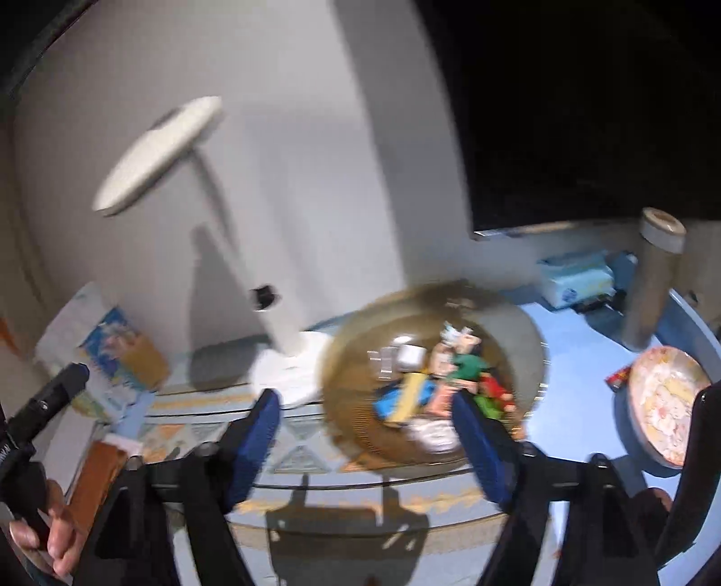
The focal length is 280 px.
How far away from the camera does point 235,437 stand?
7.9 centimetres

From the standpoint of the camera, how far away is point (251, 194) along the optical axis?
369 millimetres

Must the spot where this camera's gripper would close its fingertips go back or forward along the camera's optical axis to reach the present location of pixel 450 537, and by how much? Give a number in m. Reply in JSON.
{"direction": "forward", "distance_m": 0.070}

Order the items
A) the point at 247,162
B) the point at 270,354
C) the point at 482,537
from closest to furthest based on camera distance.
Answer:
the point at 482,537, the point at 247,162, the point at 270,354

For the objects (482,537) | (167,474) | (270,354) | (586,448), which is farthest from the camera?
(270,354)

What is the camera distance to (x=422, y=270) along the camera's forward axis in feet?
1.47

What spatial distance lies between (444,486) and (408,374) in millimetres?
161

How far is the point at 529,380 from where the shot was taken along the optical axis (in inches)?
10.61

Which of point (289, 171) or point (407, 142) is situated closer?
point (407, 142)

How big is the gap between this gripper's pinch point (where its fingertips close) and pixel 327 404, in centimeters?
18.3

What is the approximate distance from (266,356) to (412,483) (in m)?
0.33

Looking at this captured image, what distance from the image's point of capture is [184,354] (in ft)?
1.91

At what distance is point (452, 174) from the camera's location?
34.7cm

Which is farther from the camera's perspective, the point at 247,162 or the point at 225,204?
the point at 247,162

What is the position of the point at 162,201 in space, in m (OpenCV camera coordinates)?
(-0.351, -0.205, 0.360)

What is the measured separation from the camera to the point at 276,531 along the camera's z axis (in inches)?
9.53

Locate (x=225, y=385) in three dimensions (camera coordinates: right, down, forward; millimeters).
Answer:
(-262, 126, 471)

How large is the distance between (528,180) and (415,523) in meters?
0.39

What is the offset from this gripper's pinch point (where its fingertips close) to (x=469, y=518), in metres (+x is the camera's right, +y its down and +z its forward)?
(0.104, 0.162, 0.081)

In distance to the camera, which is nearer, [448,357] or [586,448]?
[586,448]

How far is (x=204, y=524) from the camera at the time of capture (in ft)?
0.15

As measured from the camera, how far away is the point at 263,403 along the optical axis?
99 millimetres

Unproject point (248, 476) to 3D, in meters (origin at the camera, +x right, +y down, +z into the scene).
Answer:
(-0.037, 0.051, 0.075)

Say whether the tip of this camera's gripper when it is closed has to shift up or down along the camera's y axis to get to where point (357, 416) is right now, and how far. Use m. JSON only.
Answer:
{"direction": "down", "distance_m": 0.080}

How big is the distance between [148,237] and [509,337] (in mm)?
638

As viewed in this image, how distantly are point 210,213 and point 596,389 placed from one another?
2.061 feet

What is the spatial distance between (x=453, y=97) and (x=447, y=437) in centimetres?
35.6
